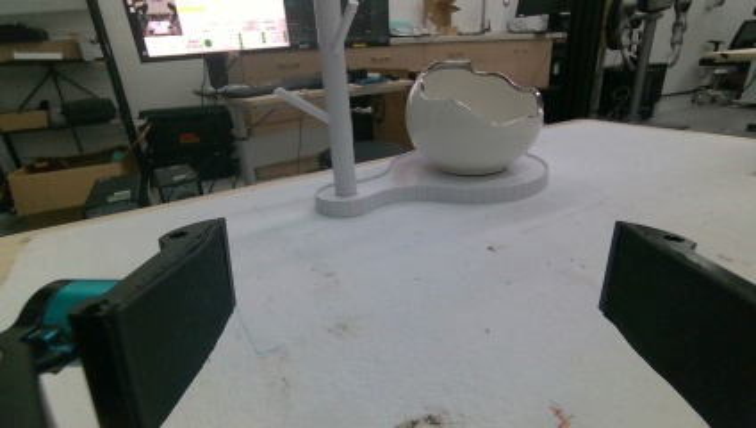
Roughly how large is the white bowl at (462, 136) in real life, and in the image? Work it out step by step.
Real size ≈ 12.3 cm
Opposite edges: (408, 97), (529, 145)
Size in pixels = √((529 − 408)² + (145 − 97)²) = 130 px
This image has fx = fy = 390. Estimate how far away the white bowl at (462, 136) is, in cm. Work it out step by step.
Distance from the camera = focal length × real size ÷ size in pixels = 390 × 12.3 ÷ 130 = 36.9 cm
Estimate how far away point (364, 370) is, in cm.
17.9
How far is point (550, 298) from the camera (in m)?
0.220
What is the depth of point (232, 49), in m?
1.564
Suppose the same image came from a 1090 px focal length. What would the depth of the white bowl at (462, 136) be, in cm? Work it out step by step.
Distance from the camera = focal length × real size ÷ size in pixels = 1090 × 12.3 ÷ 130 = 103.1 cm
